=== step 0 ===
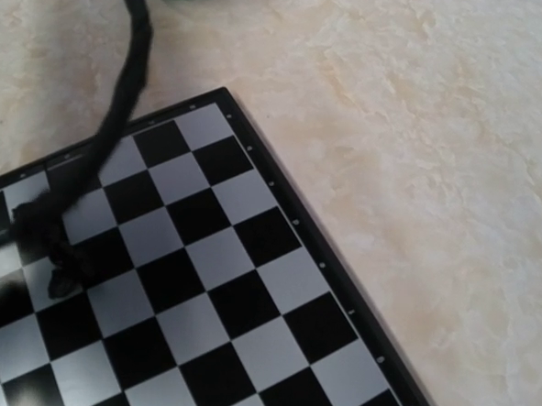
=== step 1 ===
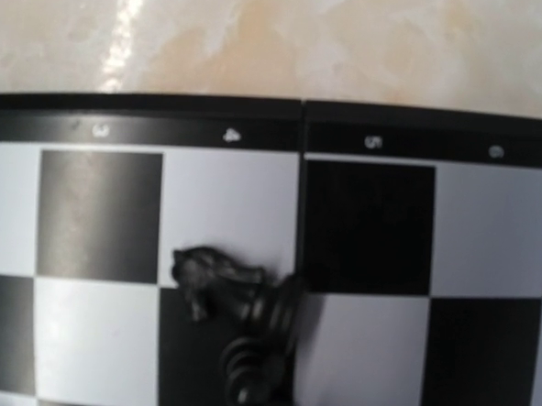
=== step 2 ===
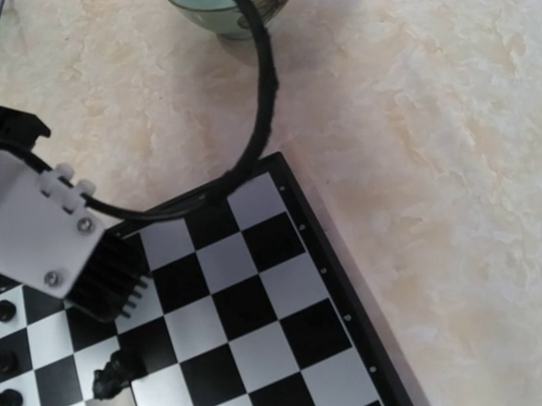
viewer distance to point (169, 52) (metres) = 0.42
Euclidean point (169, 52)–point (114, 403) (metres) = 0.30
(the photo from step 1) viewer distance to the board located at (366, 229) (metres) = 0.11
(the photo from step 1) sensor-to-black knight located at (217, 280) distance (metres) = 0.10
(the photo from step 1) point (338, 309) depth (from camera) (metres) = 0.11
